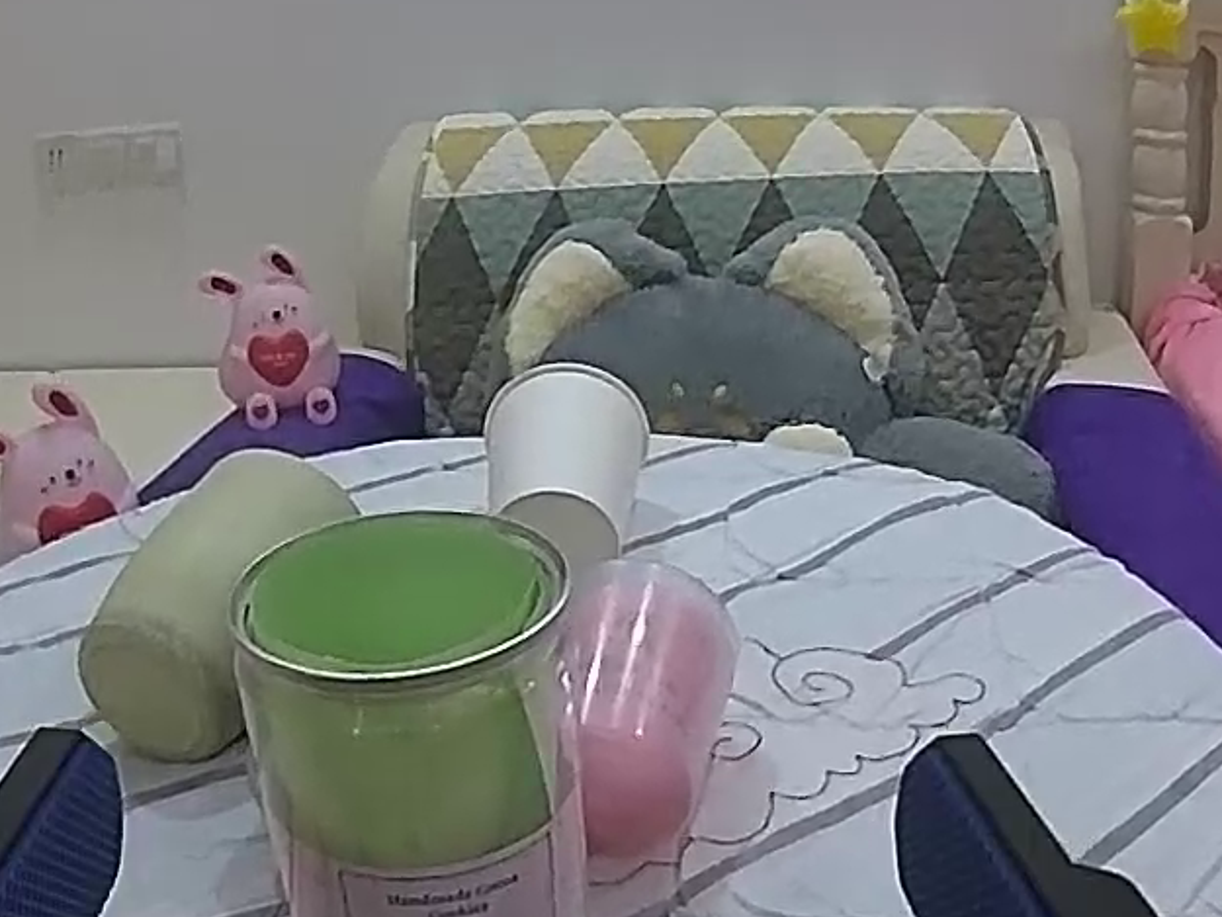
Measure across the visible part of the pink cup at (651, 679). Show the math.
True span ≈ 8.5 cm
Endpoints: (651, 562), (651, 853)
Apparent span = 853 - 562 = 291 px
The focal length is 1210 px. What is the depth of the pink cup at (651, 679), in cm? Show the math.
Depth = focal length · true span / apparent span = 1210 · 8.5 / 291 = 35.3 cm
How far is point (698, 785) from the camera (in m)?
0.327
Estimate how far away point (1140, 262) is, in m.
1.175
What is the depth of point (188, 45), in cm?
143.3
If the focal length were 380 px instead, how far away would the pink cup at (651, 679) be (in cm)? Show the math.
Depth = focal length · true span / apparent span = 380 · 8.5 / 291 = 11.1 cm
